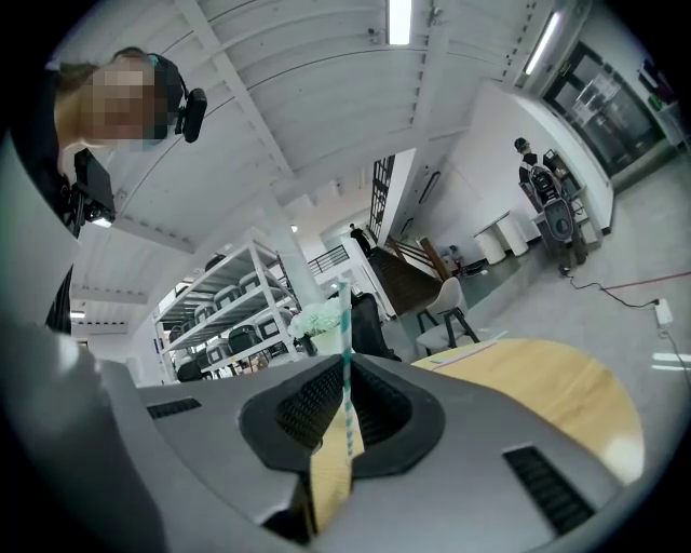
Check which of the surface at <252, 338> and the surface at <370, 151> is farther from the camera.
A: the surface at <370, 151> B: the surface at <252, 338>
Answer:
A
Determine whether the surface at <442, 215> is located at a distance greater than 9 metres from the camera.
A: No B: Yes
Answer:
A
Is the surface at <482, 321> or the surface at <336, 301> the nearer one?
A: the surface at <336, 301> B: the surface at <482, 321>
Answer:
A
Guess how far the surface at <326, 164> is from the lens.
A: 3.81 metres B: 0.55 metres C: 1.05 metres D: 2.00 metres
Answer:
D
